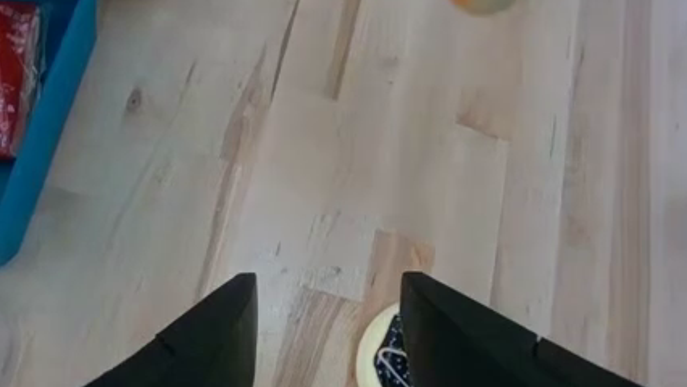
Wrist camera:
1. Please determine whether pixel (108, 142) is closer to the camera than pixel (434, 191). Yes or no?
yes
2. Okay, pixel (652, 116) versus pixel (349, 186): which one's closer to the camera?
pixel (349, 186)
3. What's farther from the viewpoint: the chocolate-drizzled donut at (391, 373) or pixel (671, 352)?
pixel (671, 352)
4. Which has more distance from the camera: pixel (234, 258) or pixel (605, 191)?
pixel (605, 191)
